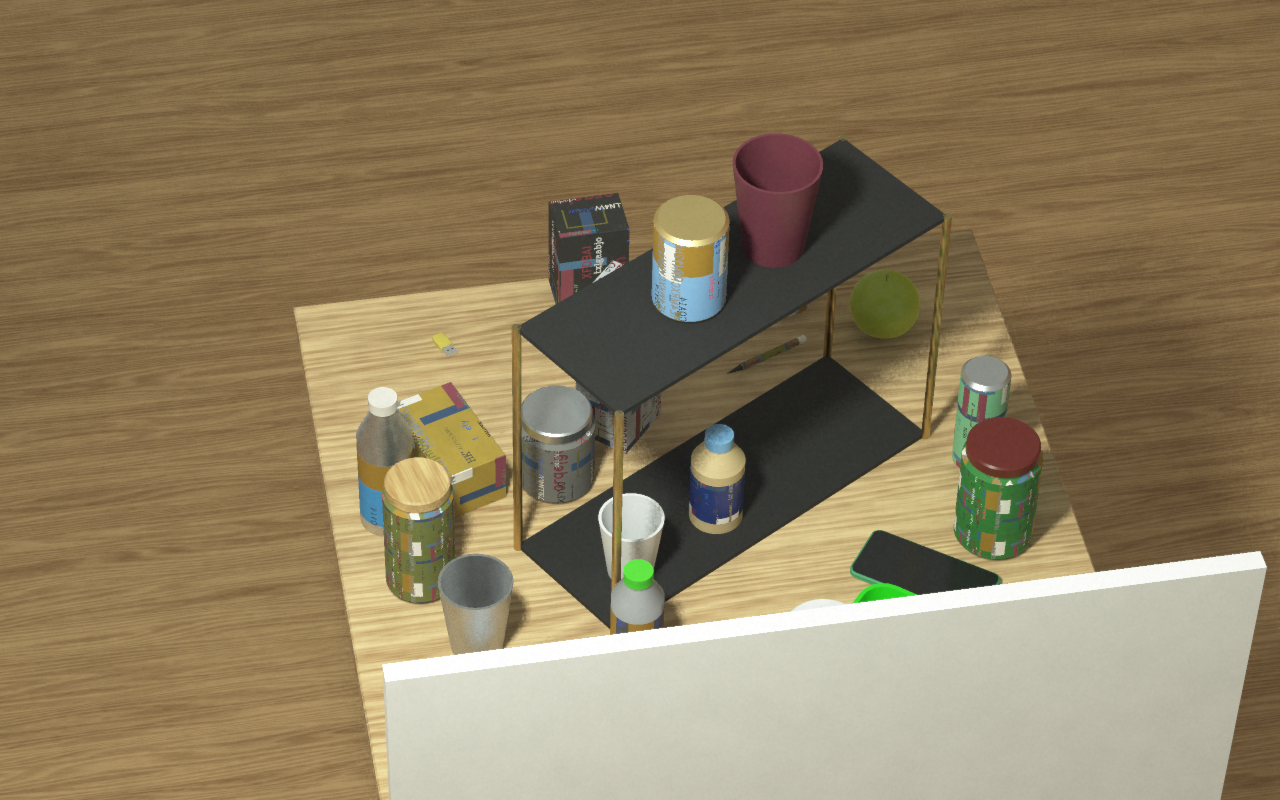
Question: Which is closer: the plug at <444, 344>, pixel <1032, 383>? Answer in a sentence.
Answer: Of the two, the plug at <444, 344> and pixel <1032, 383>, the one nearest the camera is the plug at <444, 344>.

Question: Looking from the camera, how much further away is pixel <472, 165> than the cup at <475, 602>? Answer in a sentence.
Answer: The depth gap between the cup at <475, 602> and the farther pixel <472, 165> is 1.87 meters.

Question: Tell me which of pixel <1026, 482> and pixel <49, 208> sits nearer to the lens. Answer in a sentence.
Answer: Between pixel <1026, 482> and pixel <49, 208>, the lens is nearest to pixel <1026, 482>.

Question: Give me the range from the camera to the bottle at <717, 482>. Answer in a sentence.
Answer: The bottle at <717, 482> is at a depth of 3.94 meters.

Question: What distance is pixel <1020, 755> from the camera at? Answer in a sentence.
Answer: Pixel <1020, 755> is at a depth of 3.55 meters.

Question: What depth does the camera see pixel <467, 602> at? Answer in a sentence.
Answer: The picture puts pixel <467, 602> at a depth of 3.89 meters.

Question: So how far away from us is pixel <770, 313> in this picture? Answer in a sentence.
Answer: The picture puts pixel <770, 313> at a depth of 3.78 meters.

